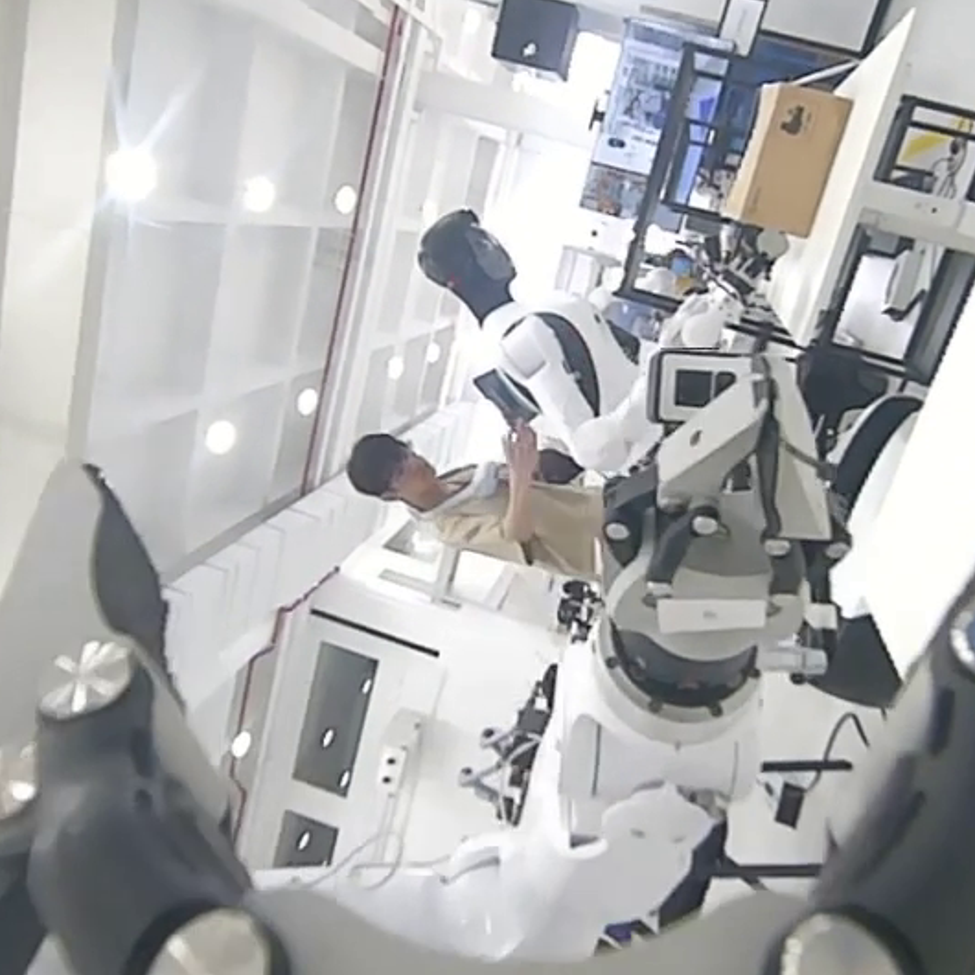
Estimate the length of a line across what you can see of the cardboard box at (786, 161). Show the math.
Real size ≈ 28.7 cm
Edges: (766, 227), (810, 89)
Size in pixels = sqrt((810 - 766)^2 + (227 - 89)^2) = 145 px
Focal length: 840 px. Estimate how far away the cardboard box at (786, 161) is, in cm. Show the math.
Distance from the camera = focal length * real size / size in pixels = 840 * 28.7 / 145 = 166.3 cm
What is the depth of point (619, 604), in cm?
30.9
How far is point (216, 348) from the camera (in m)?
5.132
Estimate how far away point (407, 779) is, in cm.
560.2
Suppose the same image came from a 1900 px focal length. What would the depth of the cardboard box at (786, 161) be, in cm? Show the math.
Distance from the camera = focal length * real size / size in pixels = 1900 * 28.7 / 145 = 376.1 cm
